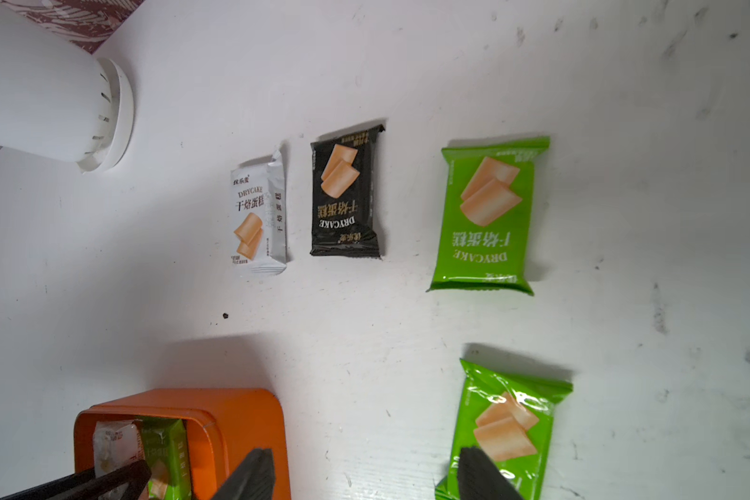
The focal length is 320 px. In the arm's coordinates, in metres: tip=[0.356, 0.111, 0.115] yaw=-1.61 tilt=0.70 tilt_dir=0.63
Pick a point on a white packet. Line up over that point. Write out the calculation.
White packet: pixel (257, 220)
Going straight down, the gripper lands at: (445, 385)
Gap right in the picture ≈ -0.135 m
Gap up in the picture ≈ 0.104 m
Picture right, in the arm's axes = (cos(yaw), sin(yaw)) = (cos(-1.61), sin(-1.61)) = (-0.039, -0.999)
Picture up, in the arm's axes = (-sin(yaw), cos(yaw)) = (0.999, -0.039)
Move = gap right × picture right + gap up × picture up = -0.135 × (-0.039, -0.999) + 0.104 × (0.999, -0.039) = (0.109, 0.131) m
Goal = tip + move = (0.356, 0.111) + (0.109, 0.131) = (0.465, 0.242) m
Distance to move = √(0.109² + 0.131²) = 0.170 m
Lined up before the move (within 0.02 m)? 0.170 ≥ 0.02, so no
